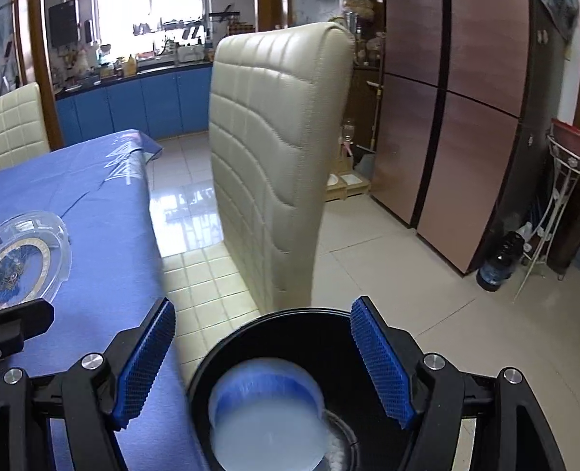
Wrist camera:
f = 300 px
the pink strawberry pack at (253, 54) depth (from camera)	can't see any pink strawberry pack
black trash bin visible	yes
the surface at (339, 107) observed depth	266 millimeters
